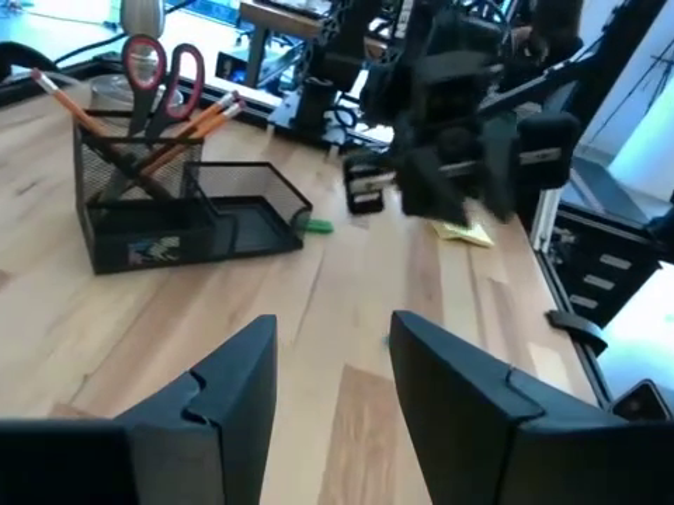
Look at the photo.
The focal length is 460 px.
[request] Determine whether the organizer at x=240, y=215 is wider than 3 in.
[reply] yes
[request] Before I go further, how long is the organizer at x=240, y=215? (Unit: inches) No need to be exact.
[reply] Around 9 in, longest side.
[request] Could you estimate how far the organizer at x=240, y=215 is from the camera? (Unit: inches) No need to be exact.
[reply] The depth is 20 in.
